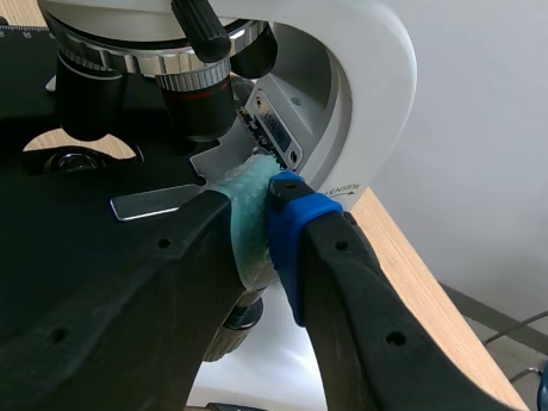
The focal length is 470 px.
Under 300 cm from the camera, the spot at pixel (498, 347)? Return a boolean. True
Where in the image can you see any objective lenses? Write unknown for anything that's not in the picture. (191, 89)
